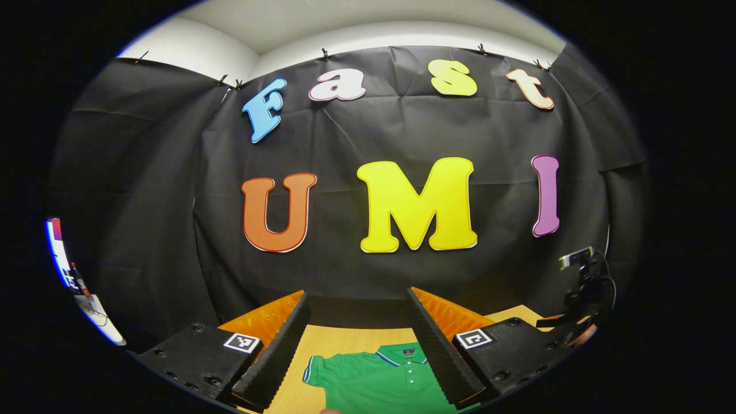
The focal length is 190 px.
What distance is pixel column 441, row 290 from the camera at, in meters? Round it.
0.45

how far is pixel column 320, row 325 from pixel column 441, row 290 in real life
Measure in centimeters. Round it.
42

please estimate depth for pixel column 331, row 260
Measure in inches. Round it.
19

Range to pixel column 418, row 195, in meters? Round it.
0.46

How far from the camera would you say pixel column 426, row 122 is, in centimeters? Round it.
47

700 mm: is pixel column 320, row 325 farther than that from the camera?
Nope.

